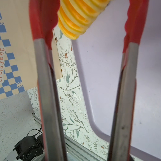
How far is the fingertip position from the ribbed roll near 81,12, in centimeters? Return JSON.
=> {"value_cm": 15.0}
